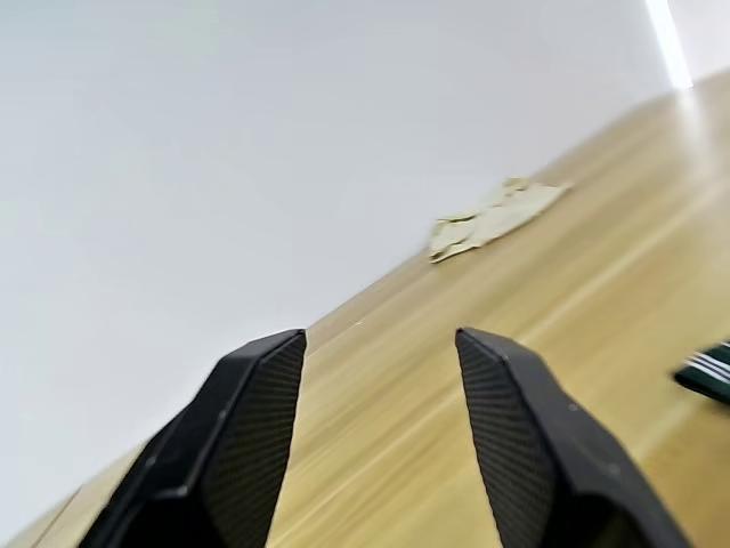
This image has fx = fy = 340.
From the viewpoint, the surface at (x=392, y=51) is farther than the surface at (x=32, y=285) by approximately 0.11 m.
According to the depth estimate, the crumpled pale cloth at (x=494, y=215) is 0.60 m from the camera.
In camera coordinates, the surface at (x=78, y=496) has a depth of 0.55 m.
